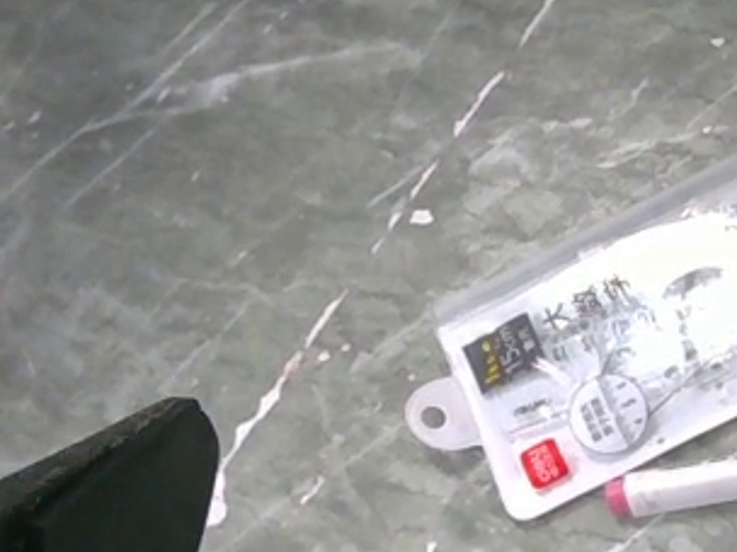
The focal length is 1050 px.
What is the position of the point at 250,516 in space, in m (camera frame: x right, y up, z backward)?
(-0.038, -0.081, -0.364)

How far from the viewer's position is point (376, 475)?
0.35 metres

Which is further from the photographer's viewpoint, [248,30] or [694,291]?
[248,30]

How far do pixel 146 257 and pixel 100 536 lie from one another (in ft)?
1.05

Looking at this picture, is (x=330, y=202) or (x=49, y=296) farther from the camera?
(x=49, y=296)

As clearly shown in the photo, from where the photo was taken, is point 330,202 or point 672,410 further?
point 330,202

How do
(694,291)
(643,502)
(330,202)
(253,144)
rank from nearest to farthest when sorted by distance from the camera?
(643,502), (694,291), (330,202), (253,144)

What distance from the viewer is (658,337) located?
319mm

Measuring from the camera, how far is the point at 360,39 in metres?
0.43

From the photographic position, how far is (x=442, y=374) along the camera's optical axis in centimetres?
35.3

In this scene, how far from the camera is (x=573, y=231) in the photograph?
35.2 centimetres

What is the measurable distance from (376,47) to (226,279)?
4.29 inches

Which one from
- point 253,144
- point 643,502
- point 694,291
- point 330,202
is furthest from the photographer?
point 253,144

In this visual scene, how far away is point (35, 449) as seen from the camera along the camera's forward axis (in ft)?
1.37

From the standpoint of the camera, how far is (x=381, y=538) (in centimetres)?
33.9

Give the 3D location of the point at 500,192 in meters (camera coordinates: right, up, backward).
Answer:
(0.048, 0.030, -0.371)

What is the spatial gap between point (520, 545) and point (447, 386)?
5.8 cm

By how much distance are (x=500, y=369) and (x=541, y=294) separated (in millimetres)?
28

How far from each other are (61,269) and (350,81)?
0.459ft

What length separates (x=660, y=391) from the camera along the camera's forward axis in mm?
312

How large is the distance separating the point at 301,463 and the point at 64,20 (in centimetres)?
26.2

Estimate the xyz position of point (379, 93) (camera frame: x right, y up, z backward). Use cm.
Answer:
(0.6, 7.1, -41.5)

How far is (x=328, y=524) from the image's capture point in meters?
0.35
